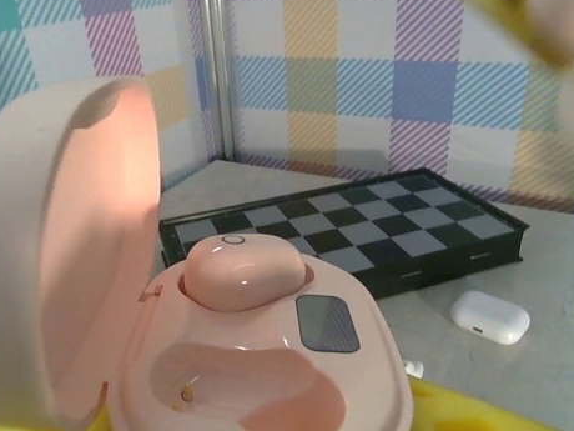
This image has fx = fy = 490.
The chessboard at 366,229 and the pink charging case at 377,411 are 46.8 cm apart.
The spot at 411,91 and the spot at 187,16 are 36.6 cm apart.
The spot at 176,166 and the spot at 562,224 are 55.2 cm apart.
